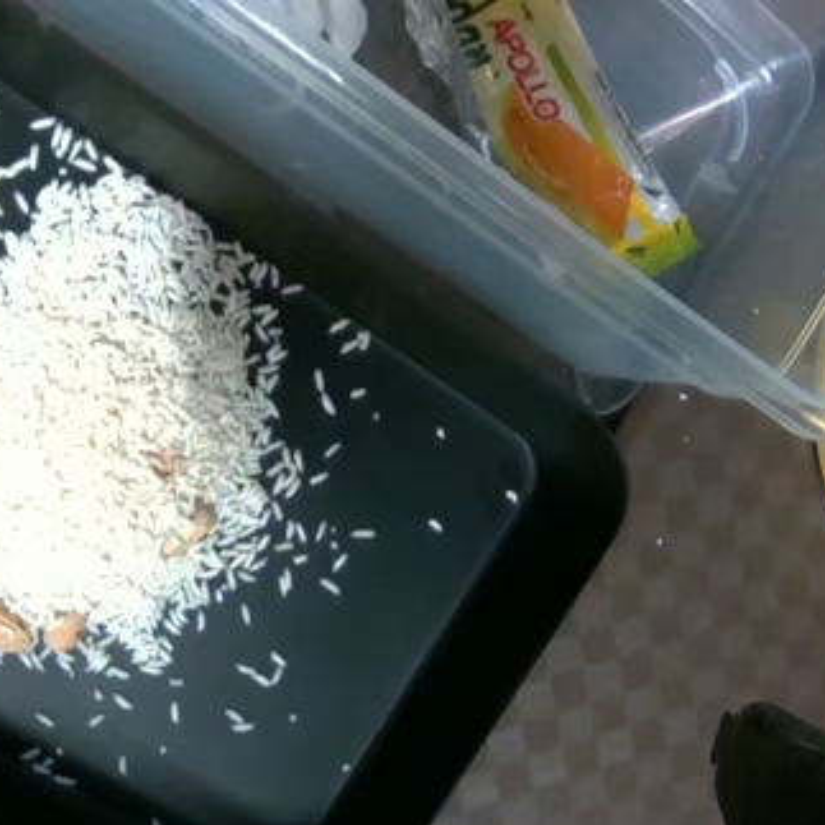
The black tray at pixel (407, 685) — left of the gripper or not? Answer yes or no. No
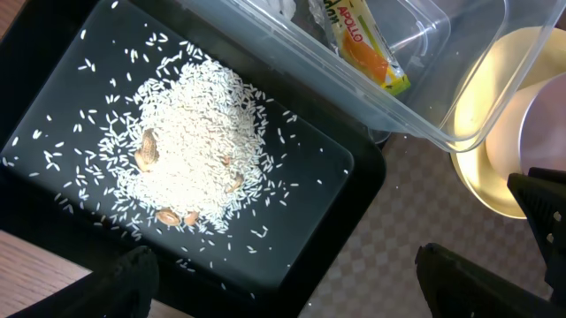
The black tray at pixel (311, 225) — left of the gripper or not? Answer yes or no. No
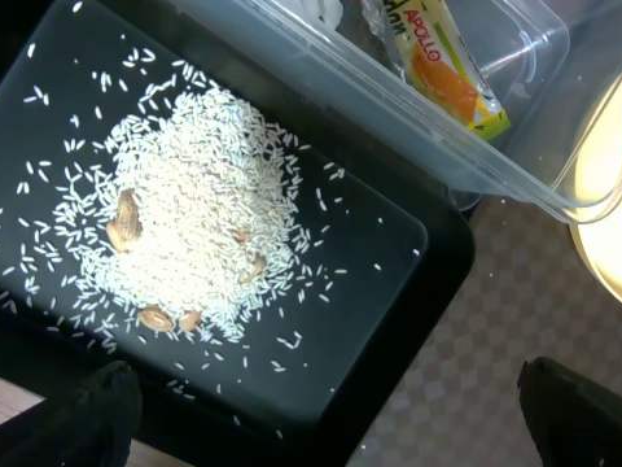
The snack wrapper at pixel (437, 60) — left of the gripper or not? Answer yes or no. No
